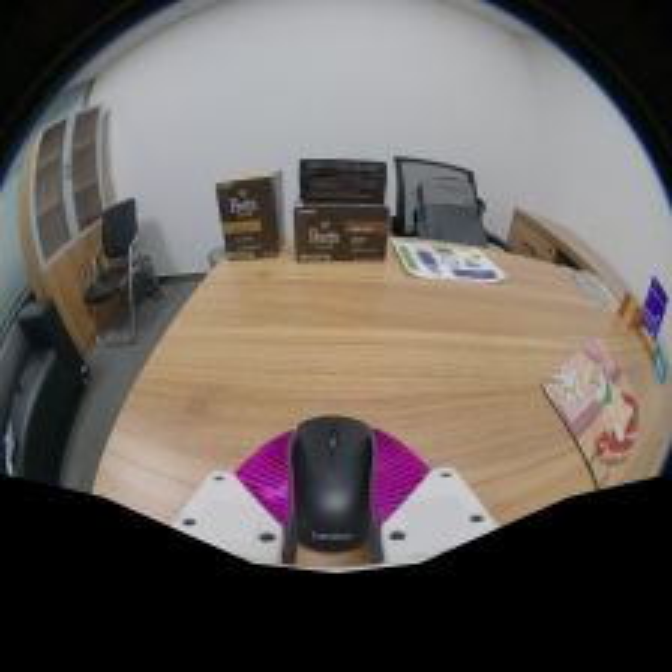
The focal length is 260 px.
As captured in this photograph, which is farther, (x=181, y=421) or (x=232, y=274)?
(x=232, y=274)

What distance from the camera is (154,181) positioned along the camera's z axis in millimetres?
1266

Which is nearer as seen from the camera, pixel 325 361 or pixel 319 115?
pixel 325 361

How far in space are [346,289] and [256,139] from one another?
4.756 feet

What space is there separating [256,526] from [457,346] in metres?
0.273

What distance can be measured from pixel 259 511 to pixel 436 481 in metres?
0.070

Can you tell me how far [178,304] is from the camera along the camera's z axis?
1587 mm

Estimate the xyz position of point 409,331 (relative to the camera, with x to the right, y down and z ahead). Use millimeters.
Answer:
(84, -4, 295)

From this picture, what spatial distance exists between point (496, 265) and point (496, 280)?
0.078m

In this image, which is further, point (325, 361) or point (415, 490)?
point (325, 361)

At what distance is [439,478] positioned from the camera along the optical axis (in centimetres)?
9.1

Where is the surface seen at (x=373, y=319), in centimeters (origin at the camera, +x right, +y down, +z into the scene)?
(4.4, -1.8, 31.1)

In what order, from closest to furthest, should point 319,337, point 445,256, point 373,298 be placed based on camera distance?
point 319,337 < point 373,298 < point 445,256

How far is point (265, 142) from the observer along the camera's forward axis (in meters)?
1.191

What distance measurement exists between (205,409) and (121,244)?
1.714 meters

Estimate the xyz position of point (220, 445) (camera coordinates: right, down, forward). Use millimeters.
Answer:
(-97, 92, 189)

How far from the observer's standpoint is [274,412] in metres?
0.217

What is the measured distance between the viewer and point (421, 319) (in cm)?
31.3

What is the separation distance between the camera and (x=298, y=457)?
12.4 centimetres

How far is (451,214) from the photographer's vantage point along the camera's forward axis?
3.114ft

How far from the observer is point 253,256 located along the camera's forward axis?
425mm

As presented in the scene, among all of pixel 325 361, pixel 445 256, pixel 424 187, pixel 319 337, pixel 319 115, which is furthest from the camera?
pixel 319 115

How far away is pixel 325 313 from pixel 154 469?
0.841 feet
